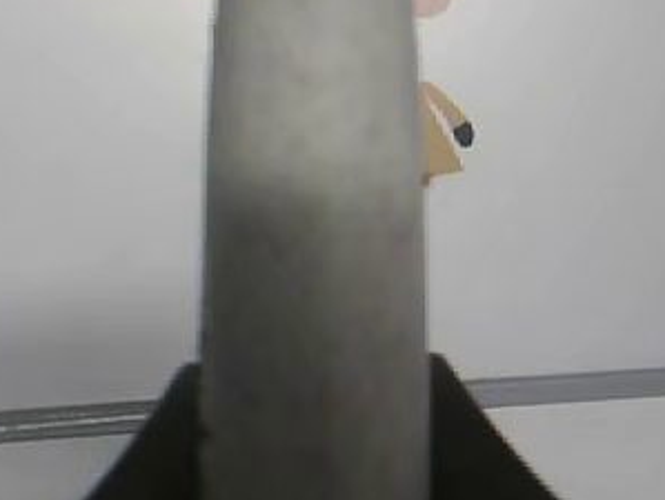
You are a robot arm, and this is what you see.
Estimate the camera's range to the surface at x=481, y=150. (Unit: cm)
28.6 cm
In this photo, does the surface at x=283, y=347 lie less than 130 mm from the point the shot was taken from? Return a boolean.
True
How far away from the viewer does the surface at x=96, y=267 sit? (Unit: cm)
27.9 cm
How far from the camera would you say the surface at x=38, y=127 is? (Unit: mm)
274 mm
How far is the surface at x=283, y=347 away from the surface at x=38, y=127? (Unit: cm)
20.3 cm
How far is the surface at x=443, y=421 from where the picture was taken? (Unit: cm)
10.5 cm
